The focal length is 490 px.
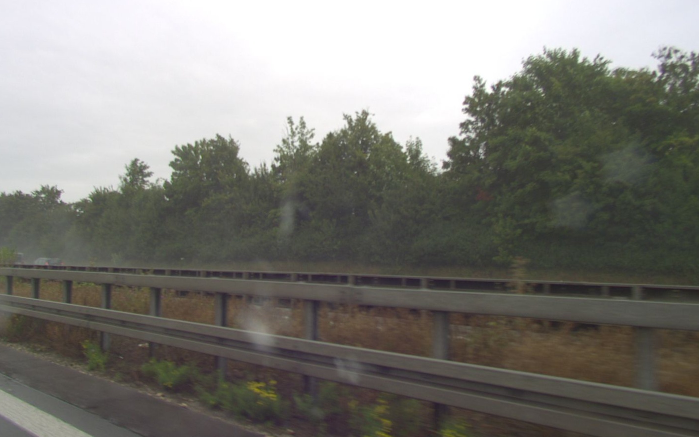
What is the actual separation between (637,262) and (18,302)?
25685 millimetres

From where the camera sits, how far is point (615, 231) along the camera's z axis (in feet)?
83.9

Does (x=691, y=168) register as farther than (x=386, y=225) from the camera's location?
No

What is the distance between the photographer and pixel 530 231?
28762 mm

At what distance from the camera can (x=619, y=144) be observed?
26.1 meters

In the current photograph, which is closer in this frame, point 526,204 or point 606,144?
point 606,144

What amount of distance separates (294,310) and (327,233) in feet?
88.3

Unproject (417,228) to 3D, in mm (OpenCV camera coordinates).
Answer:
(4155, 616, 31421)

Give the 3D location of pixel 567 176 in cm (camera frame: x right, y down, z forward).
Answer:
(1066, -200, 2584)

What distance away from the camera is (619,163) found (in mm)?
25649

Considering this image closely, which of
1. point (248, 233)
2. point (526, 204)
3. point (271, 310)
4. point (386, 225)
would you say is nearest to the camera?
point (271, 310)

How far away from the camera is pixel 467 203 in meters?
32.7

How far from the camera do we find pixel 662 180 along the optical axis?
83.7ft

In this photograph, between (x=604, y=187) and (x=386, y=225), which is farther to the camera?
(x=386, y=225)

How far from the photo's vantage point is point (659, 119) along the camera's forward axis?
93.3 ft

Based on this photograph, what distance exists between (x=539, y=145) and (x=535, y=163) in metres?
1.08

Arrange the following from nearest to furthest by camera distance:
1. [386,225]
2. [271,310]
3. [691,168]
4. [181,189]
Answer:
[271,310], [691,168], [386,225], [181,189]

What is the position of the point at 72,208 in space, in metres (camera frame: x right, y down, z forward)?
(-40.08, -1.57, 67.73)

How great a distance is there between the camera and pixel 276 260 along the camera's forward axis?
3864 cm

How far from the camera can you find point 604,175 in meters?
25.7

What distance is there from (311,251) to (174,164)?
2336 centimetres

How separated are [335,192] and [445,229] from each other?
26.2 feet

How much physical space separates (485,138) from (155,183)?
140ft
